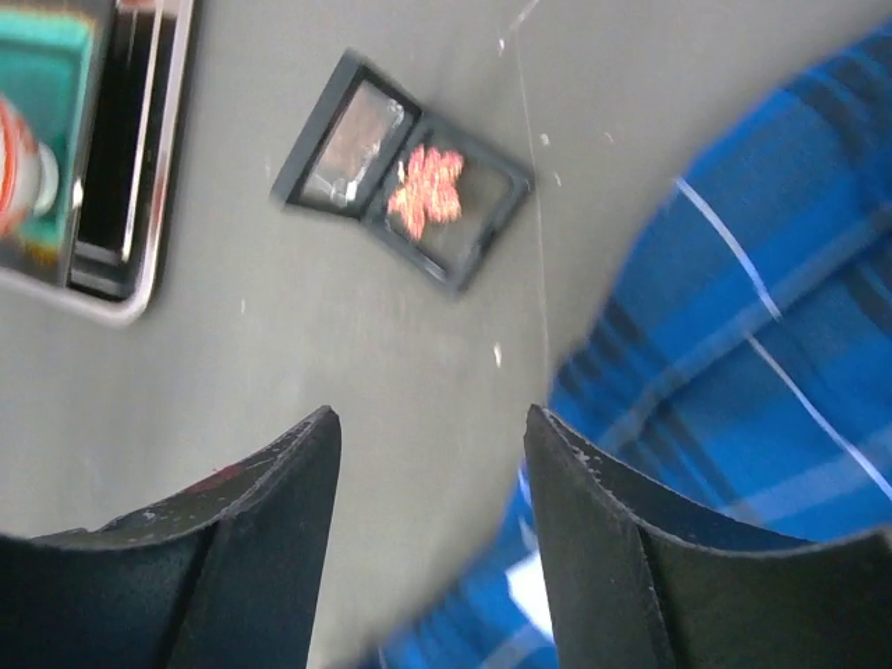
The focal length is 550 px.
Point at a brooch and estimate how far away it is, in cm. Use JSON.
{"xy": [425, 191], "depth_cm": 28.0}
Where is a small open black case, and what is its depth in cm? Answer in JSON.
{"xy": [335, 140], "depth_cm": 24.1}
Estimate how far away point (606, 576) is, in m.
0.078
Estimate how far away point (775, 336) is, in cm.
21.7
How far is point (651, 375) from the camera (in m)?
0.227
